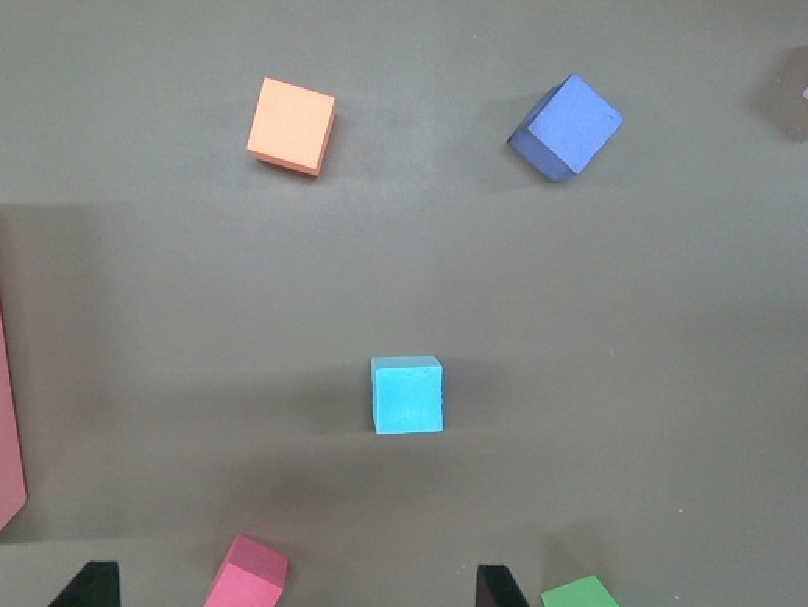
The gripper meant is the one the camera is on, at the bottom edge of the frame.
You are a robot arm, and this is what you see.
> What does the arm have to do, in the gripper's frame, to bring its fingertips to the pink-red cube at (248, 584)? Use metres. A rough figure will do.
left 0.07 m, down 0.19 m, forward 0.38 m
